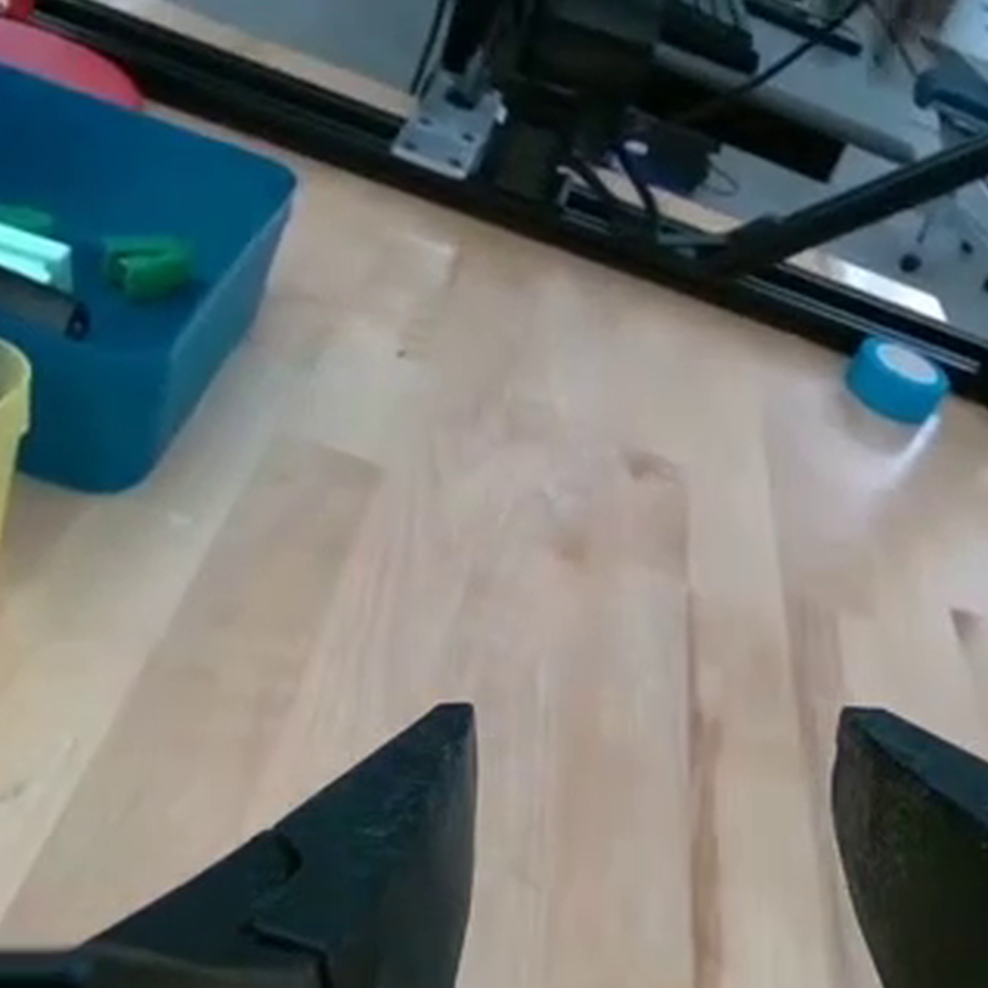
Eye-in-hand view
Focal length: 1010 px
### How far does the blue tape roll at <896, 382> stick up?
2.4 cm

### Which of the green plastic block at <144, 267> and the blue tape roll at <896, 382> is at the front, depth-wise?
The green plastic block

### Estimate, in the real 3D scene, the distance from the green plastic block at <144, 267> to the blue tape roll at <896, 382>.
43.5 cm

